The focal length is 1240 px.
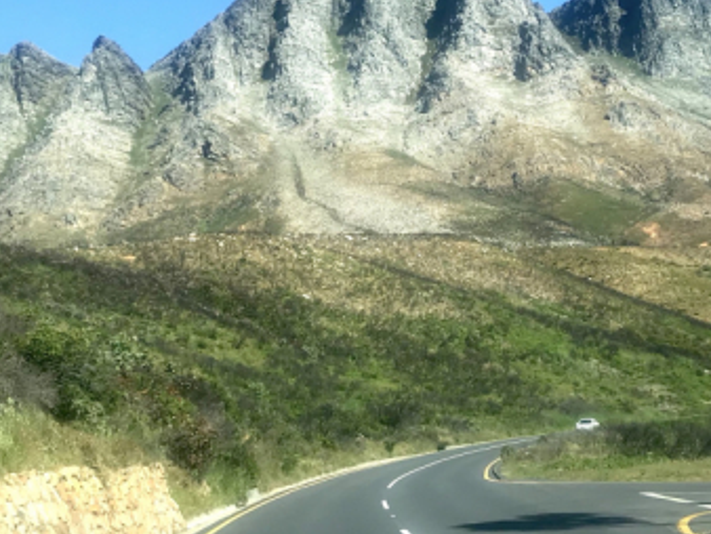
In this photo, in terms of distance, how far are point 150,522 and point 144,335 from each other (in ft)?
112

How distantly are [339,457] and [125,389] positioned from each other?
21215 millimetres

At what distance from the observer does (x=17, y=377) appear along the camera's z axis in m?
22.4

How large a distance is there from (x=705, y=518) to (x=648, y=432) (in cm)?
2658

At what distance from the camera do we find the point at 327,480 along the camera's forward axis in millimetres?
40372

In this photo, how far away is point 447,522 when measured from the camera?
74.8 ft

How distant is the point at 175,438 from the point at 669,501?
38.3 ft

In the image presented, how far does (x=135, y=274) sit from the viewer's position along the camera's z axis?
7179cm

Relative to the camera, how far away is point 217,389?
44.9m

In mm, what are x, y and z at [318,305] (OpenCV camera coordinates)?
(-2259, 2401, 77142)

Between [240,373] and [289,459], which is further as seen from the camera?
[240,373]

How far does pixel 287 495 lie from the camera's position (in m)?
33.8

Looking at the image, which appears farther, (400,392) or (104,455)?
(400,392)

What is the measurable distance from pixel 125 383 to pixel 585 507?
1152cm

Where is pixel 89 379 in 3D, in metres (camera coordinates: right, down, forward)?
(-5.64, 2.38, 26.64)

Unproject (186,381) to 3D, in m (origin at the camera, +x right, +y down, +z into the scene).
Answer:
(-5.05, 3.42, 37.38)

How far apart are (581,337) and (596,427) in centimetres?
2894

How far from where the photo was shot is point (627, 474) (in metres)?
36.9

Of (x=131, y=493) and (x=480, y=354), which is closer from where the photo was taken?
(x=131, y=493)

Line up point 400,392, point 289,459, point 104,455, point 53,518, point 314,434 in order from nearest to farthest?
point 53,518 < point 104,455 < point 289,459 < point 314,434 < point 400,392

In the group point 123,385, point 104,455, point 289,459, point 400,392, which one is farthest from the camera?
point 400,392

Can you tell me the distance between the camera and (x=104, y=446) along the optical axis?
67.1ft

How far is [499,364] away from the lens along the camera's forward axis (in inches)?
2926
